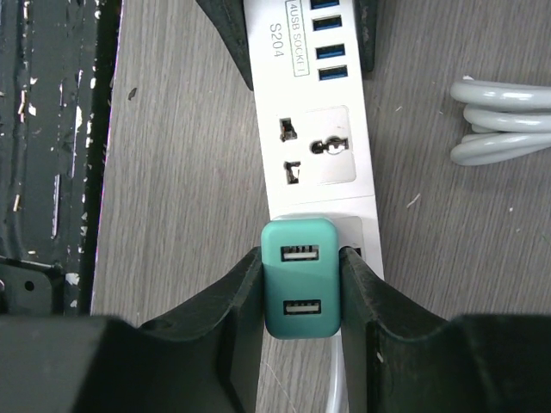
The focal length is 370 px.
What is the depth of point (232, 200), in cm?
21.0
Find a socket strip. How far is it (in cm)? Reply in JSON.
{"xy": [301, 30], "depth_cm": 16.4}
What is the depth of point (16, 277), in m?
0.219
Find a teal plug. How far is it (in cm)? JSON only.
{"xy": [299, 241], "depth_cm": 12.2}
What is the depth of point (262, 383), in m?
0.223
